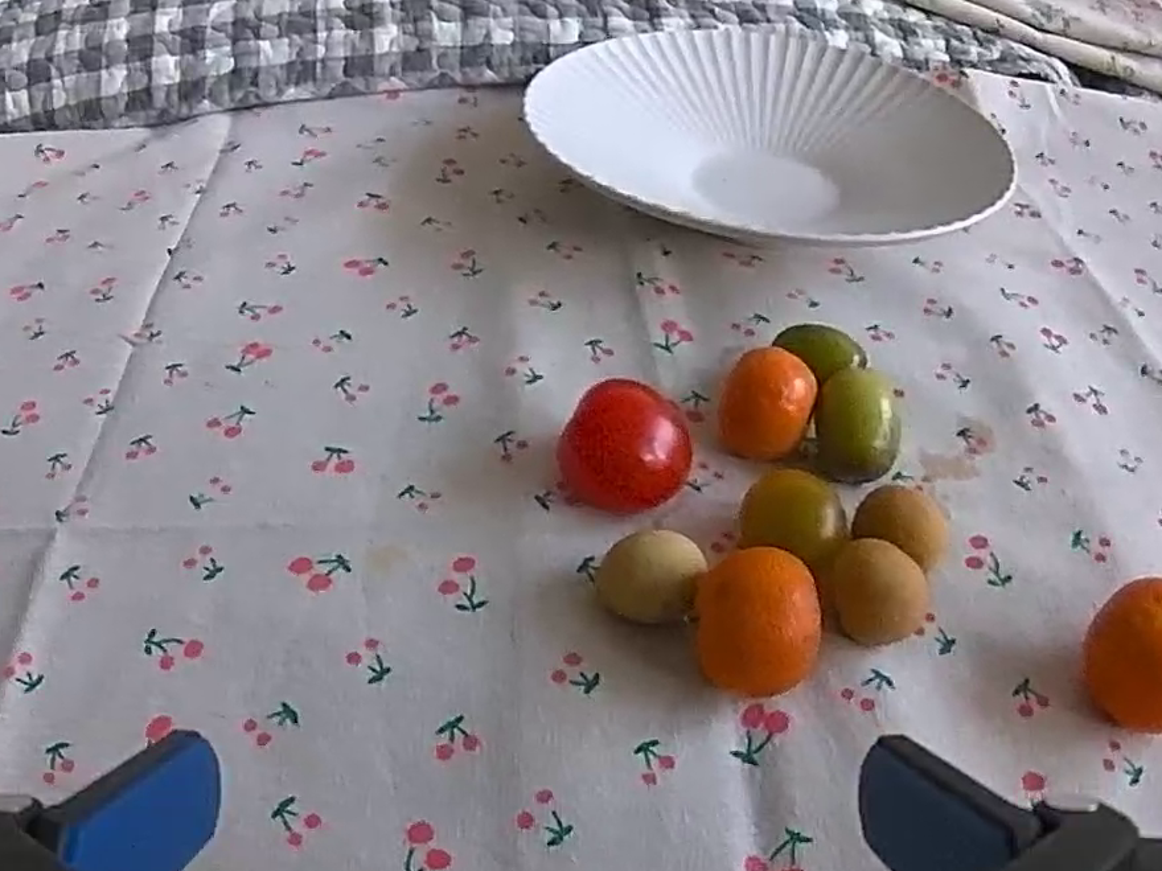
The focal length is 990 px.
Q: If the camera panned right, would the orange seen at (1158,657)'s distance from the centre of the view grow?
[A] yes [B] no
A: [B]
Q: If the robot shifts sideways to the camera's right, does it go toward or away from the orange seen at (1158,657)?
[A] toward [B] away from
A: [A]
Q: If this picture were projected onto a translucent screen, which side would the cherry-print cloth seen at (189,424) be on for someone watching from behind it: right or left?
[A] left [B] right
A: [B]
